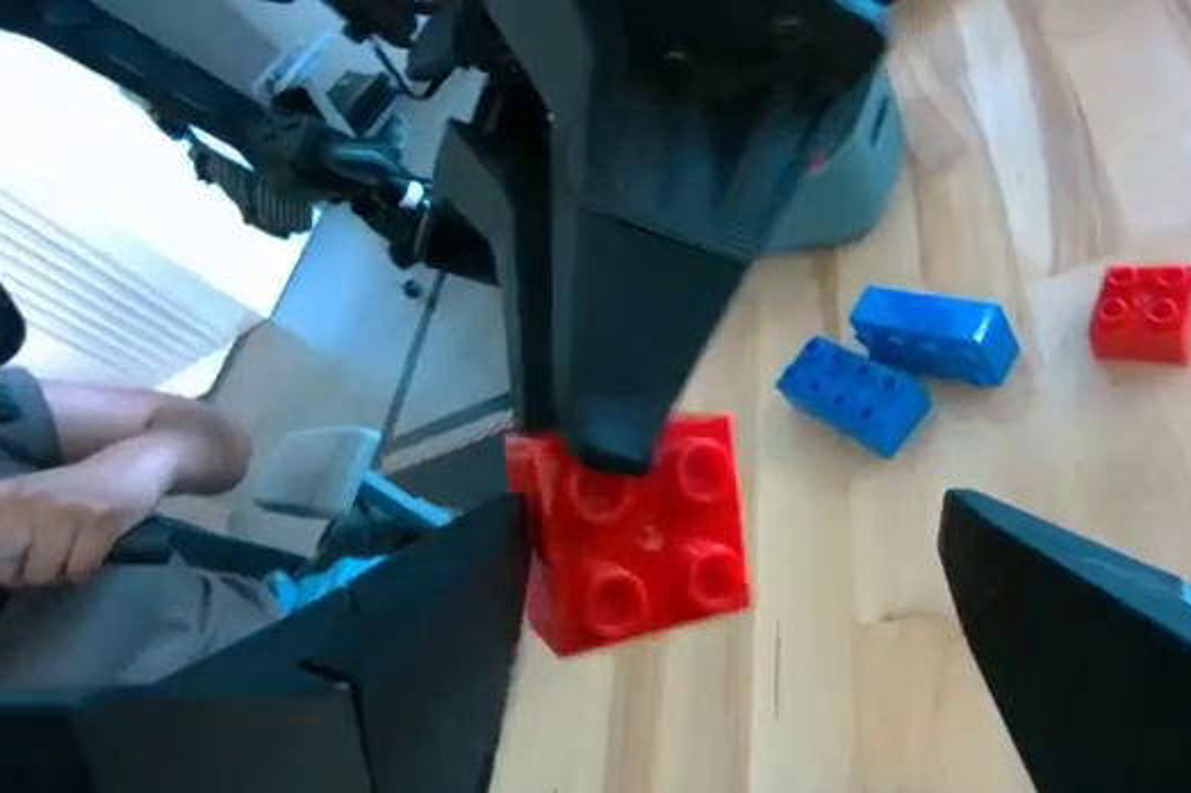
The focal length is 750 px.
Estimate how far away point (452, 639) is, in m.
0.077
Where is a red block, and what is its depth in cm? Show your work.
Pixel: (638, 568)
Endpoints: (533, 546), (741, 520)
Size in the image = √((741 - 533)² + (546 - 520)²) = 210 px
True size ≈ 3.0 cm
Depth = focal length · true size / size in the image = 750 · 3.0 / 210 = 10.7 cm
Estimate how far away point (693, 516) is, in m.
0.108
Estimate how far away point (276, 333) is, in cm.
348.6
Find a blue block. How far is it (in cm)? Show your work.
Pixel: (857, 395)
Endpoints: (795, 359), (914, 426)
Size in the image = √((914 - 795)² + (426 - 359)²) = 137 px
True size ≈ 6.3 cm
Depth = focal length · true size / size in the image = 750 · 6.3 / 137 = 34.5 cm
